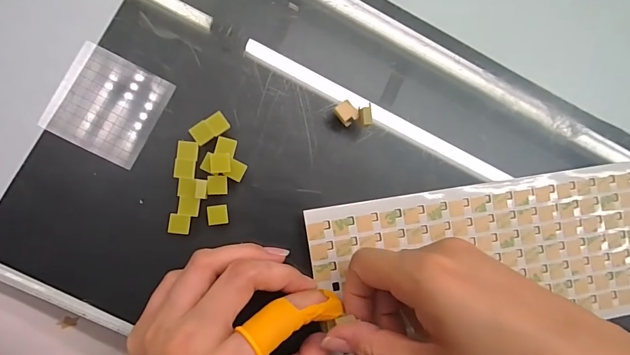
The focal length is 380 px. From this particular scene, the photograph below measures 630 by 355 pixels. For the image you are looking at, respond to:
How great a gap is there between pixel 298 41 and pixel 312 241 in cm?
90.3

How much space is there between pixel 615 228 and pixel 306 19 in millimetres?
892

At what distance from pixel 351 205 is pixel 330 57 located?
2.937 feet

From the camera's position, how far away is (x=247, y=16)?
0.99 meters

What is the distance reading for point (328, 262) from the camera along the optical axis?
0.722ft

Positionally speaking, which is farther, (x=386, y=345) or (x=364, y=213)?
(x=364, y=213)

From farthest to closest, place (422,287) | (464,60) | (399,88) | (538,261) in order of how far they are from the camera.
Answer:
(399,88), (464,60), (538,261), (422,287)

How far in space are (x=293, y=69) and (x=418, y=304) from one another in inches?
30.85

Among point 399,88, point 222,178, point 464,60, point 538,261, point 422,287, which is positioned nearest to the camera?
point 422,287

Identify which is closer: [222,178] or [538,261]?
[222,178]

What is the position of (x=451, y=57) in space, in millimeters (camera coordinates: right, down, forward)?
(339, -297, 956)

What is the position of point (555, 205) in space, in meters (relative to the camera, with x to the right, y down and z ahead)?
(0.152, 0.018, 0.244)

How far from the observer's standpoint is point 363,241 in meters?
0.22

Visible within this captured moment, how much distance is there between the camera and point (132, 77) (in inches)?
87.95

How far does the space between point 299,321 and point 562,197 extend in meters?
0.18

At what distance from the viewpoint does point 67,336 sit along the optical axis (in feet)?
0.76

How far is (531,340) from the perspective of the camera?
147mm

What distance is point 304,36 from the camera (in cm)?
102.1

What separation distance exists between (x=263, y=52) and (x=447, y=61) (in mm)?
457

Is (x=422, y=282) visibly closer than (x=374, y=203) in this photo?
Yes

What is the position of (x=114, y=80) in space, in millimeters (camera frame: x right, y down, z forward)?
(-1153, -556, 2192)

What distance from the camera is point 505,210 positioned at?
0.24 meters

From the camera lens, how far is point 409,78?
1.03m
